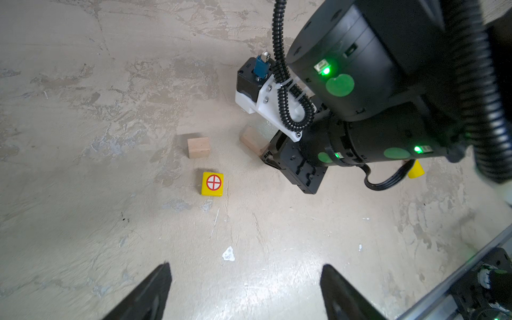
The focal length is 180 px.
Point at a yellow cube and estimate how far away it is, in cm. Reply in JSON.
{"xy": [212, 183], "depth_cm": 25.0}
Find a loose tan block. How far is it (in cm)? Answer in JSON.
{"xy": [198, 147], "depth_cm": 24.9}
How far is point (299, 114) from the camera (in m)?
0.175
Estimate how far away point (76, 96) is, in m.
0.254
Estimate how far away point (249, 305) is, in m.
0.237
